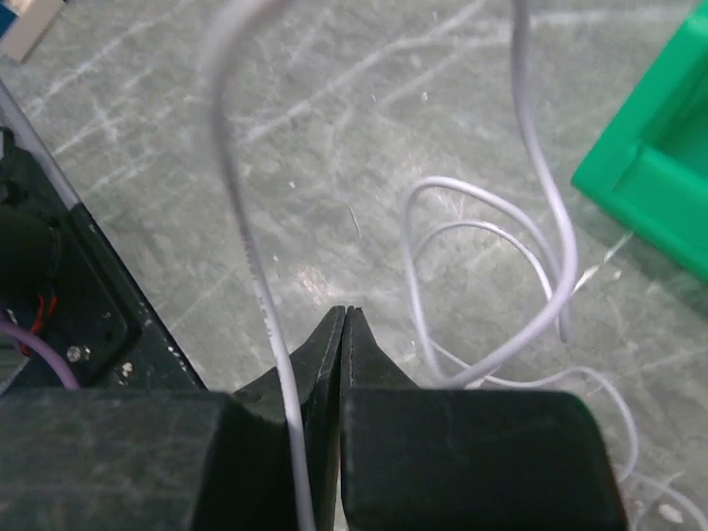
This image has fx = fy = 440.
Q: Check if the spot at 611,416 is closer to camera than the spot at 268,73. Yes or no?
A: yes
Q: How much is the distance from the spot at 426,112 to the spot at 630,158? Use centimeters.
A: The actual distance between the spot at 426,112 and the spot at 630,158 is close to 11.0 centimeters.
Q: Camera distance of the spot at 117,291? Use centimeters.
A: The spot at 117,291 appears at a camera distance of 28.0 centimeters.
